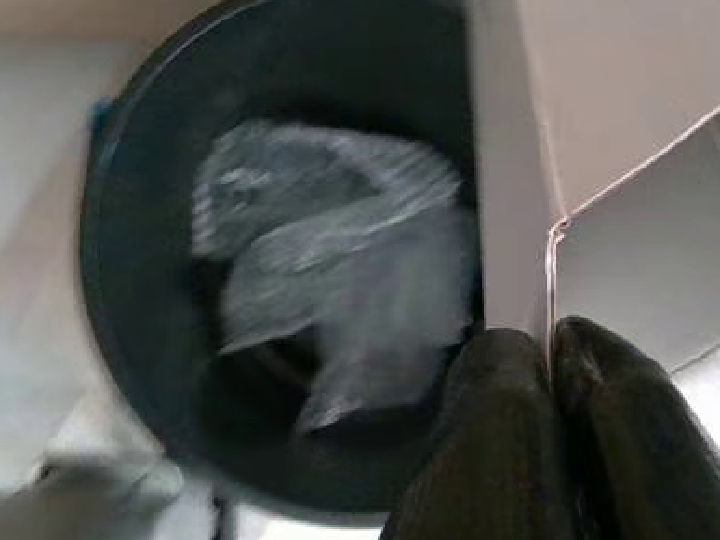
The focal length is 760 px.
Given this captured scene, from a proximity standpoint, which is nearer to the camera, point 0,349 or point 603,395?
point 603,395

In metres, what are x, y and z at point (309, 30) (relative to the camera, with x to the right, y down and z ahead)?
(-0.029, -0.140, 0.452)

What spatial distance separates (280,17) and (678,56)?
36.6cm

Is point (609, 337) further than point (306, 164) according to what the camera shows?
No

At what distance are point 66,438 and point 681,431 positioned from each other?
0.673 meters

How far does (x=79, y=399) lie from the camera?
66.5cm

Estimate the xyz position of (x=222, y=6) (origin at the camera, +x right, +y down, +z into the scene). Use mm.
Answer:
(-75, -145, 431)

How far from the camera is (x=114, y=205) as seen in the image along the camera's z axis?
17.31 inches

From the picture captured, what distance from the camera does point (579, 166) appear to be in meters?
0.099

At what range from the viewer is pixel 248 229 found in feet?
1.792

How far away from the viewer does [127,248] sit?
0.454m

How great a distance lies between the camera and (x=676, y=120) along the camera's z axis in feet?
0.316

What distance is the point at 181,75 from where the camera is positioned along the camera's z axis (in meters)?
0.458

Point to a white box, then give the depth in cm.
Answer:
(709, 81), 9.7 cm

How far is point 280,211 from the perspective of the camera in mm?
545

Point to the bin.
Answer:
(147,239)

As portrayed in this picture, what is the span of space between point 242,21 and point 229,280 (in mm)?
180

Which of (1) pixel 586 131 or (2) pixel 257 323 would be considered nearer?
(1) pixel 586 131
